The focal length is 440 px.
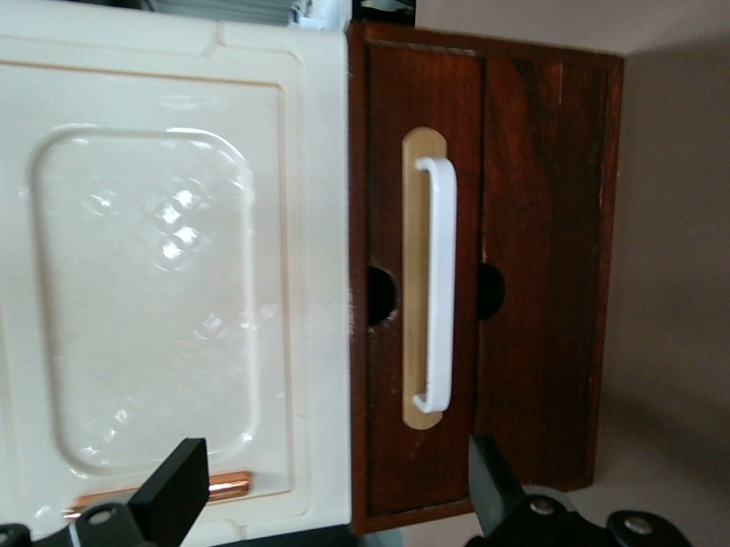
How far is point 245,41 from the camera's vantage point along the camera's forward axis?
25.6 cm

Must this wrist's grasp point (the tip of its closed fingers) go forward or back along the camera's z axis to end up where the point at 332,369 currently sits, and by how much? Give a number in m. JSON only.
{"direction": "forward", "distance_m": 0.138}

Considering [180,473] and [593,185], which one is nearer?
[180,473]

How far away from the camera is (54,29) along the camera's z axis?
23.0cm

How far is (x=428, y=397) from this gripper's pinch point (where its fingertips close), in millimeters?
138

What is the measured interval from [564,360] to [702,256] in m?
0.121

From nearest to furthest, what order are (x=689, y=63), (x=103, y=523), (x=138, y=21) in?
(x=103, y=523) → (x=138, y=21) → (x=689, y=63)

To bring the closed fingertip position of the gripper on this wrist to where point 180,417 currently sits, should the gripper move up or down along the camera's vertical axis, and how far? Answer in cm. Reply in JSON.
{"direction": "down", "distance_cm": 3.6}

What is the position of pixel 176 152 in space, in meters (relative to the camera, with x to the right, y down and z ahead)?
(-0.112, -0.074, 0.257)

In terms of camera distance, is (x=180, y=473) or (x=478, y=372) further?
(x=478, y=372)

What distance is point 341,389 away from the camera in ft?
1.002

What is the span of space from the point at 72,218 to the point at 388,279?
0.629 feet

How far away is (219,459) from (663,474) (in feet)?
0.980

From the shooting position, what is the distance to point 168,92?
0.820ft

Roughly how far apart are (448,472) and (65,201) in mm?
312

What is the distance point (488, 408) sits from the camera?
1.097ft

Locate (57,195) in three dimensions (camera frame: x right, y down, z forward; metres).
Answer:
(-0.173, -0.047, 0.245)

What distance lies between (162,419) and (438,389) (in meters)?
0.177

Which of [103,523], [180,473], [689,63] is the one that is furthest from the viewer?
[689,63]

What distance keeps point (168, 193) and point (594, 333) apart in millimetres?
323

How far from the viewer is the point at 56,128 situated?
239 millimetres

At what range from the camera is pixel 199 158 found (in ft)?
0.855

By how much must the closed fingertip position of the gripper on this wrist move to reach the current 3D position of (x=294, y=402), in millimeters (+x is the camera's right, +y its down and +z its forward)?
(-38, 31, 136)

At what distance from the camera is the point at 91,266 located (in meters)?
0.256

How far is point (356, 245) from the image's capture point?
0.290m

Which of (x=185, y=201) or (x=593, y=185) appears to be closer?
(x=185, y=201)

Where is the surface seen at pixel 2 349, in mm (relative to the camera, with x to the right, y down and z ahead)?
(-206, 39, 248)
